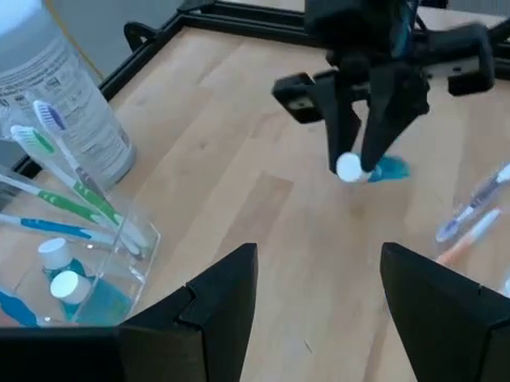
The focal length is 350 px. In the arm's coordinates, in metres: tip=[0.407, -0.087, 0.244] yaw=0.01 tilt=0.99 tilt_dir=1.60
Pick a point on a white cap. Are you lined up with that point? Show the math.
White cap: pixel (71, 287)
Spot straight below the gripper: (304, 379)
Error right in the picture ≈ -0.191 m
Error up in the picture ≈ 0.056 m
Picture right, in the arm's axes = (cos(yaw), sin(yaw)) = (cos(0.01), sin(0.01)) = (1.000, 0.010)
Picture up, in the arm's axes = (-sin(yaw), cos(yaw)) = (-0.010, 1.000)
Move = error right · picture right + error up · picture up = -0.191 · (1.000, 0.010) + 0.056 · (-0.010, 1.000) = (-0.192, 0.054) m
Goal = tip + move = (0.407, -0.087) + (-0.192, 0.054) = (0.215, -0.033) m
Length of the move = √((-0.192)² + 0.054²) = 0.199 m
Lined up (within 0.02 m)? 0.199 ≥ 0.02, so no
